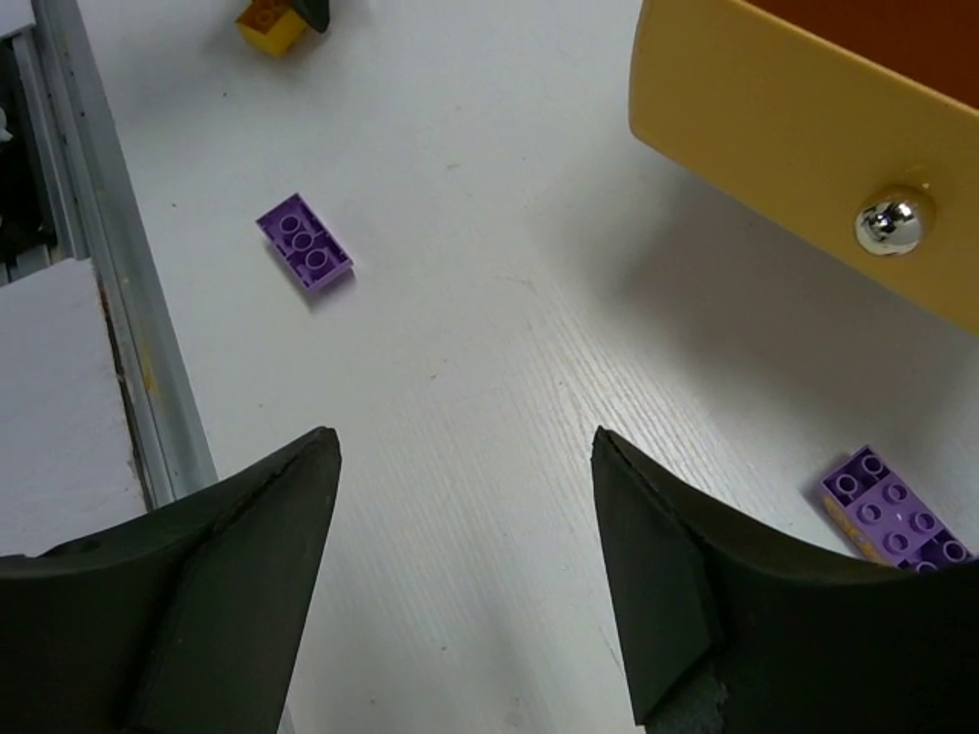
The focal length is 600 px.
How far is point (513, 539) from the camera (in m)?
0.307
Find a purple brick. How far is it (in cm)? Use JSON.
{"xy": [314, 256], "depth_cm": 35.5}
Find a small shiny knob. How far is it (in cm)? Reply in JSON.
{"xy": [892, 225], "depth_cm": 19.0}
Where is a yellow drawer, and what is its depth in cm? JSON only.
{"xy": [762, 95], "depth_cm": 20.2}
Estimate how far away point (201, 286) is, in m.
0.379
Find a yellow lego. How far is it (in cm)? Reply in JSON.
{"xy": [269, 23], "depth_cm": 42.1}
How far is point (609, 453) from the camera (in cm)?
13.3
